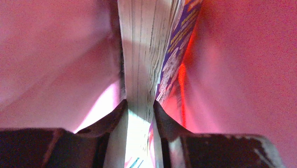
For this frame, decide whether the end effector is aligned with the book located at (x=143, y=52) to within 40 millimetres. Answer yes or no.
no
